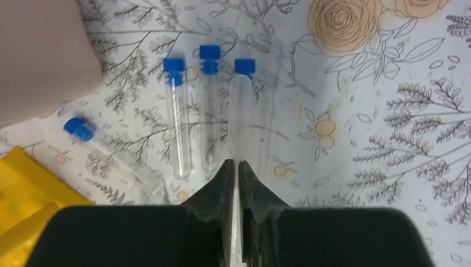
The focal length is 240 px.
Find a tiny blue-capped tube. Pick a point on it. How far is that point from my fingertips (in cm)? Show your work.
Where the fingertips would meet: at (236, 165), depth: about 14.9 cm
Tiny blue-capped tube: at (244, 64), depth: about 14.9 cm
Ahead = object depth - fingertip depth = 14.9 - 14.9 = 0.0 cm
Right of the fingertips: about 0.5 cm
Down from the fingertips: about -6.3 cm
Straight-line distance = sqrt(ahead^2 + right^2 + down^2) = sqrt(0.0^2 + 0.5^2 + (-6.3)^2) = 6.3 cm
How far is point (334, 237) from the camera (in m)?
0.031
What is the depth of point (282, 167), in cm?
16.9
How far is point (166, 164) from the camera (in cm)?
18.1
